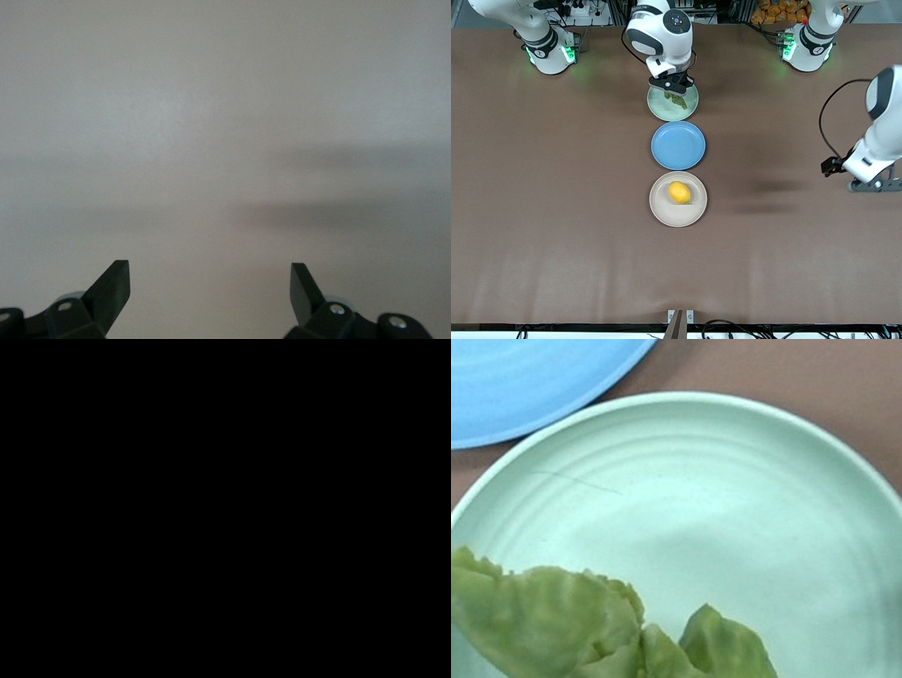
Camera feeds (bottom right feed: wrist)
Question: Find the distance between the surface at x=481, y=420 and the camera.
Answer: 21.1 cm

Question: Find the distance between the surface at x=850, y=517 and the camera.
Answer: 21.9 cm

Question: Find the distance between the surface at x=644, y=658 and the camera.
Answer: 15.3 cm

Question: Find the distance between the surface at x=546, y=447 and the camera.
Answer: 20.6 cm

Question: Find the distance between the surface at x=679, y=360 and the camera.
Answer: 22.6 cm

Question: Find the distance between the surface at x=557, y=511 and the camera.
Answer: 21.6 cm

